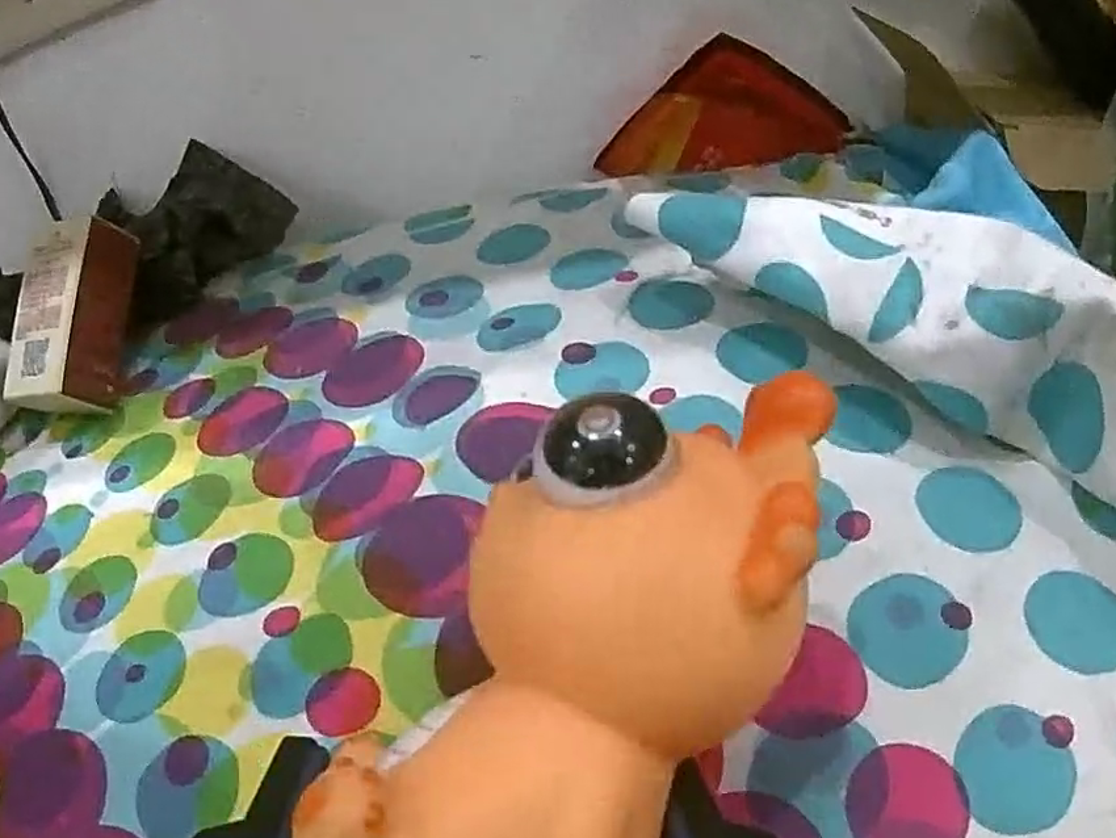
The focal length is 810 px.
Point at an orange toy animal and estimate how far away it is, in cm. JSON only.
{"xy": [640, 562], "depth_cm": 8.7}
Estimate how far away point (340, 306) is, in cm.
25.2
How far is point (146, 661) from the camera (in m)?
0.171
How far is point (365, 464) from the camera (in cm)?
19.7
